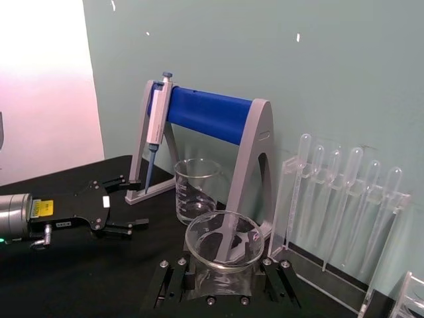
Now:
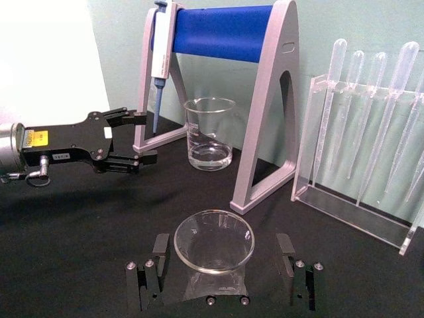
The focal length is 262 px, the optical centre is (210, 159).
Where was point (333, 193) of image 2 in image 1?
[304, 255]
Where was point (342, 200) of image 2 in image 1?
[312, 263]
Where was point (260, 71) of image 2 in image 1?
[241, 151]
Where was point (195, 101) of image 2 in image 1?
[185, 161]
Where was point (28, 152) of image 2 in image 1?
[35, 222]
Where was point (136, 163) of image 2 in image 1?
[129, 232]
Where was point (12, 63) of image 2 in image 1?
[15, 107]
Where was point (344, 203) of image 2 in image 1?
[313, 266]
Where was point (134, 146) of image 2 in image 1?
[126, 197]
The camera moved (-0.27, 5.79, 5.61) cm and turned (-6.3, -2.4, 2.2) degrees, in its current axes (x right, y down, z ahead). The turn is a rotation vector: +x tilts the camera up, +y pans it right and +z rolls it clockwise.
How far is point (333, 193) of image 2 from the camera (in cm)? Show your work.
Same point in image 1: (304, 255)
Lens distortion: small
With the camera's turn undone = (304, 255) rotated by (6.3, 2.4, -2.2) degrees = (316, 221)
Shift in y = 221 - 193 = 28 px
Pixels from centre = 221 - 159 = 62 px
Depth = (focal length * move down - pixels from centre * move ahead) / shift = (262 * 5.79 - 62 * 5.61) / 28 = (1516.98 - 347.82) / 28 = 1169.16 / 28 = 41.8 cm
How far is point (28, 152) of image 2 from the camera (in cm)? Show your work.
Same point in image 1: (35, 222)
Lens distortion: small
With the camera's turn undone = (35, 222) rotated by (6.3, 2.4, -2.2) degrees = (56, 197)
Shift in y = 197 - 152 = 45 px
Pixels from centre = 197 - 159 = 38 px
Depth = (focal length * move down - pixels from centre * move ahead) / shift = (262 * 5.79 - 38 * 5.61) / 45 = (1516.98 - 213.18) / 45 = 1303.8 / 45 = 29.0 cm
